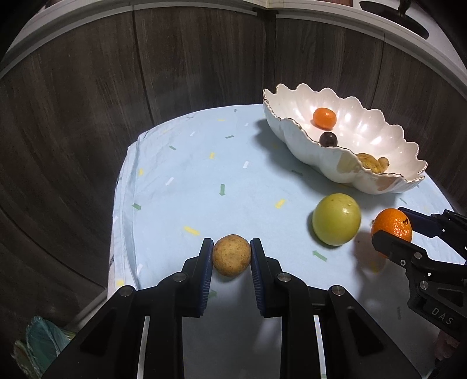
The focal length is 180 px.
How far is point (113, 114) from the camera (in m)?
0.26
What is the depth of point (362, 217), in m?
0.17
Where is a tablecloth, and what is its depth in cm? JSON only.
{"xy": [204, 174], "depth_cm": 20.8}
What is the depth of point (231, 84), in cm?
45.1
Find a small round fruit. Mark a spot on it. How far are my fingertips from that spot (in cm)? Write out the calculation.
Where the fingertips would meet: pixel (231, 244), depth ≈ 13.1 cm
Small round fruit: pixel (231, 254), depth ≈ 10.1 cm
Ahead = object depth - fingertip depth = 10.1 - 13.1 = -3.0 cm
Right of the fingertips ≈ 0.0 cm
Down from the fingertips ≈ -0.2 cm
Total distance = sqrt(ahead^2 + right^2 + down^2) = sqrt((-3.0)^2 + 0.0^2 + (-0.2)^2) = 3.0 cm
